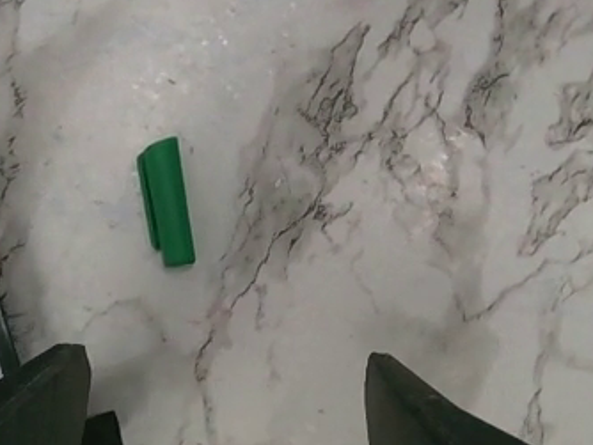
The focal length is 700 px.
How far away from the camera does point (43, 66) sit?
0.23 m

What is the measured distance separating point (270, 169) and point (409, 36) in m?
0.07

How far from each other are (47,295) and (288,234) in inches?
3.35

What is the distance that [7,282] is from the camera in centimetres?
22.6

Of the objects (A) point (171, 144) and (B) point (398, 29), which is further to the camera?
(B) point (398, 29)

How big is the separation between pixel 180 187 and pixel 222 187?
1.7 cm

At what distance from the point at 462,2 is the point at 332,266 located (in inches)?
4.12

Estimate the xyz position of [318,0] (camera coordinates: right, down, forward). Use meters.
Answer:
(0.007, -0.076, 0.248)

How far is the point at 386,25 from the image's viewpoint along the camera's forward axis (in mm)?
252

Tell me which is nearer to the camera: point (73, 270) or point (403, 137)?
point (73, 270)

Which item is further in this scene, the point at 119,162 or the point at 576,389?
the point at 576,389

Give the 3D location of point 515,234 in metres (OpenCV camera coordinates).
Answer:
(0.080, 0.005, 0.260)

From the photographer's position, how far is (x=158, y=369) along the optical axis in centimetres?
23.5

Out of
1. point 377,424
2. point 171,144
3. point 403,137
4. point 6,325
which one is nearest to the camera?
point 377,424

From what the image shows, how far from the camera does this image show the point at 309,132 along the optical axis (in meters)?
0.25

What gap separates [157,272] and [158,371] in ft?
0.11

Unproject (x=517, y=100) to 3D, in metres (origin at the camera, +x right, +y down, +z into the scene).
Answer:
(0.079, -0.044, 0.261)

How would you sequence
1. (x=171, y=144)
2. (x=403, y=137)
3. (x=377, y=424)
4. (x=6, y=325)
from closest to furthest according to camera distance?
1. (x=377, y=424)
2. (x=6, y=325)
3. (x=171, y=144)
4. (x=403, y=137)

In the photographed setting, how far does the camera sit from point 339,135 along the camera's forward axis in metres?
0.25

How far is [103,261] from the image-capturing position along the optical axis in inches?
9.14

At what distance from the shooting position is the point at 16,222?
0.745 feet

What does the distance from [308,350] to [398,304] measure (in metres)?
0.04

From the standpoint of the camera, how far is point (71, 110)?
231 millimetres
